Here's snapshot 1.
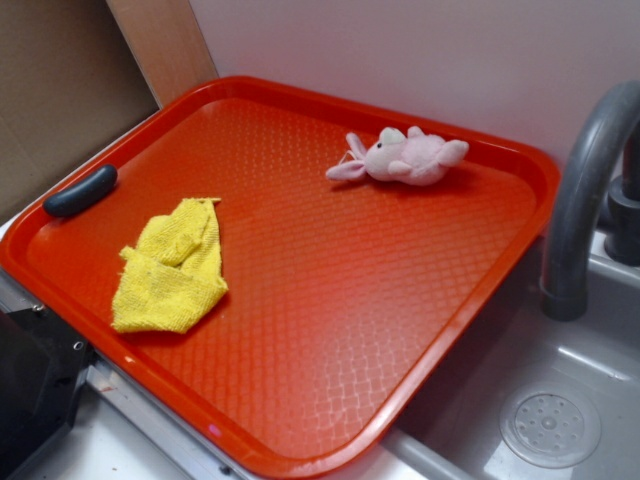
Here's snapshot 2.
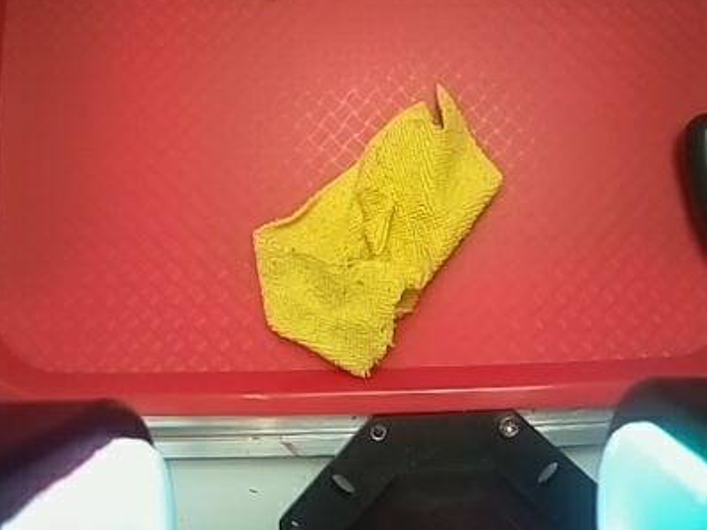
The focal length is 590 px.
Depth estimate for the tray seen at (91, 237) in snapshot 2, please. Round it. 30 centimeters.
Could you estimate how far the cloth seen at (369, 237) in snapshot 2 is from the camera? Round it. 27 centimeters.
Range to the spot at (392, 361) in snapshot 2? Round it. 29 centimeters.
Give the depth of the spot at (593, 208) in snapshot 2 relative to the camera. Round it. 28 centimeters.
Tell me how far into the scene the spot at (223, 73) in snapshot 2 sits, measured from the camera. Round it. 29 centimeters.
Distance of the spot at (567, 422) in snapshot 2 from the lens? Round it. 28 centimeters.
